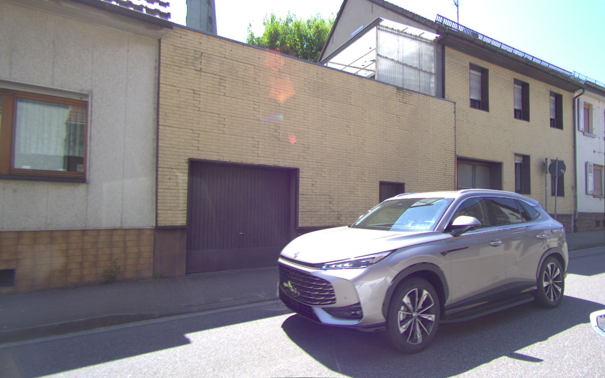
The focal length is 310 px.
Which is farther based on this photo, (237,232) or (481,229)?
(237,232)

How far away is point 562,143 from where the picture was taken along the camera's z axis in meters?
13.4

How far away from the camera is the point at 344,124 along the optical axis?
7.65 metres

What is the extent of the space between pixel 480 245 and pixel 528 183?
10.8 meters

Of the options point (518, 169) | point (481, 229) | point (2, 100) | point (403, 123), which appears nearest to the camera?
point (481, 229)

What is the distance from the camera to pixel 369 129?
26.5 feet

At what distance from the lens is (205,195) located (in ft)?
20.7

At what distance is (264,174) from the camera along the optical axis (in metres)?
7.02

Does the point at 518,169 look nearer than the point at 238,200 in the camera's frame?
No

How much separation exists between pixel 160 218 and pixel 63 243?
1.44m

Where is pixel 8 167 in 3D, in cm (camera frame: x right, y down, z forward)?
(-455, -35, 476)

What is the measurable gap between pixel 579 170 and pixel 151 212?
58.1 feet

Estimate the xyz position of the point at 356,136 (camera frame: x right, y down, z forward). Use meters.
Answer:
(1.32, -1.34, 7.85)

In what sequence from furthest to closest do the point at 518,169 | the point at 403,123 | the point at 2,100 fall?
the point at 518,169 → the point at 403,123 → the point at 2,100

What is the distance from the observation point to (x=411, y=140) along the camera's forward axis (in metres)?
8.83

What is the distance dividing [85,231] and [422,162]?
26.7 feet

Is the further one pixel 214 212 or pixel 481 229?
pixel 214 212

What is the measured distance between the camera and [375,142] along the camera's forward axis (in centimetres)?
817

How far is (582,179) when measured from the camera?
14.2 metres

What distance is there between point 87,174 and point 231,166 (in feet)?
8.33

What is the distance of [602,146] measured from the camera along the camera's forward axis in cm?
1538

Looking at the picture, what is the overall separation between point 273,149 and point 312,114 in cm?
132

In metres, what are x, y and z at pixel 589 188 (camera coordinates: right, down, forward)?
(13.66, -0.12, 14.90)
